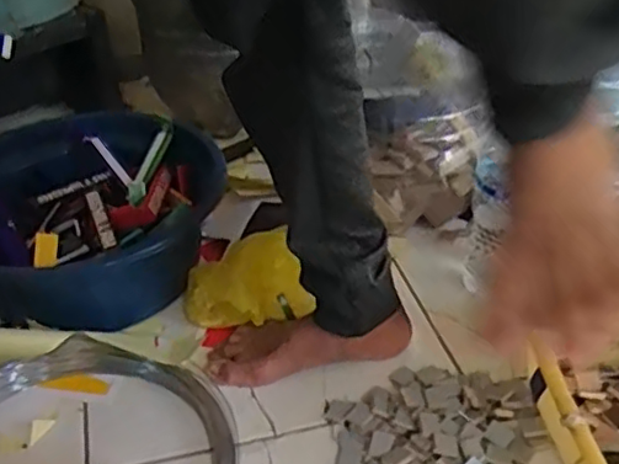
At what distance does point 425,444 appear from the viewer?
68.3 centimetres

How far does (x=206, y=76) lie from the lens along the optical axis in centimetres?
112.8

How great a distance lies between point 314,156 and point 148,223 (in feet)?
0.972

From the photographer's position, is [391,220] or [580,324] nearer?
[580,324]

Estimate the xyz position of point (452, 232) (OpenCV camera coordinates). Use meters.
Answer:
(0.184, 0.001, 0.968)

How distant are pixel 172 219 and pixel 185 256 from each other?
0.044 metres

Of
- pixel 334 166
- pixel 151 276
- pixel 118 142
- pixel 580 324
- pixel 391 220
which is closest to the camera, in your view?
pixel 580 324

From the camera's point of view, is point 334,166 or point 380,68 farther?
point 380,68

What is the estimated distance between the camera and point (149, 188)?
2.970ft

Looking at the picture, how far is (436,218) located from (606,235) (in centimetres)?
53.9

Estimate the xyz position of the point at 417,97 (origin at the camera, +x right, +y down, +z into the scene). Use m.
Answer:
(0.124, -0.154, 0.868)

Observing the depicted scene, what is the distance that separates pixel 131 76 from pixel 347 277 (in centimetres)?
69.7

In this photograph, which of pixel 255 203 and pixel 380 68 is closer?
pixel 380 68

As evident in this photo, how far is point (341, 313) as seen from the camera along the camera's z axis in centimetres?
73.5

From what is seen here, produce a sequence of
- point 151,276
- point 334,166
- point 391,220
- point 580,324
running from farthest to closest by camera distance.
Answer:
point 391,220 > point 151,276 > point 334,166 > point 580,324

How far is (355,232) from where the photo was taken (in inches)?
27.59

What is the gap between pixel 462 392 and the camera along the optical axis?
73.4 centimetres

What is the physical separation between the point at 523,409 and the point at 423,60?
38.9 cm

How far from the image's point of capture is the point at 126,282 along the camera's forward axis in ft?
2.655

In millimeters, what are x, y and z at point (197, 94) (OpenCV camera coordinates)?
(-176, -214, 1158)

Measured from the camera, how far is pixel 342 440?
0.715 m

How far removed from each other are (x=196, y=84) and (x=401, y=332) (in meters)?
0.556

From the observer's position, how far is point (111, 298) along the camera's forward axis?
2.722 ft
